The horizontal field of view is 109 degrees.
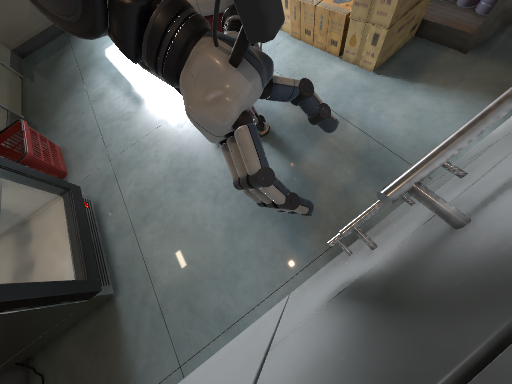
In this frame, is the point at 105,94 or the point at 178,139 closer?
the point at 178,139

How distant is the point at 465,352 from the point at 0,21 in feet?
13.047

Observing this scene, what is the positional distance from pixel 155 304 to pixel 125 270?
238 millimetres

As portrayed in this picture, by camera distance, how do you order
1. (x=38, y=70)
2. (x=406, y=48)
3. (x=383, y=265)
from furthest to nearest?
(x=38, y=70) → (x=406, y=48) → (x=383, y=265)

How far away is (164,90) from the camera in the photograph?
4.442 feet

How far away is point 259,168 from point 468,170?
0.328 metres

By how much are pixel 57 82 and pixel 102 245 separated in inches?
78.05

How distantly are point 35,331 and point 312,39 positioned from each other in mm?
1938

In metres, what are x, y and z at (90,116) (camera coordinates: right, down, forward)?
(-1.306, -0.596, 1.438)

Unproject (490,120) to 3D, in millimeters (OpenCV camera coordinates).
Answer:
(160, -49, 125)

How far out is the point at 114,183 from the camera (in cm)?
110.0

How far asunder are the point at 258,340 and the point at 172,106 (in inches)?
55.65

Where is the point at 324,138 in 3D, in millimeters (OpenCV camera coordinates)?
(339, -265, 903)

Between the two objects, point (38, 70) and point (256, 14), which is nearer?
point (256, 14)

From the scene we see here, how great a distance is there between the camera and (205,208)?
0.899 meters

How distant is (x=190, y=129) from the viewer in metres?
1.135

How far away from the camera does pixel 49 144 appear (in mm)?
1330

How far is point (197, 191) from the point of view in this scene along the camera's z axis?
0.947 m

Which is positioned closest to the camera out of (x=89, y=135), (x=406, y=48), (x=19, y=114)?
(x=406, y=48)

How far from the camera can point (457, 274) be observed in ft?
0.237

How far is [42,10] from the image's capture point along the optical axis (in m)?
0.128

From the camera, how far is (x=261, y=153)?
0.149 meters

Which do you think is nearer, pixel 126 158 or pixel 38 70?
pixel 126 158
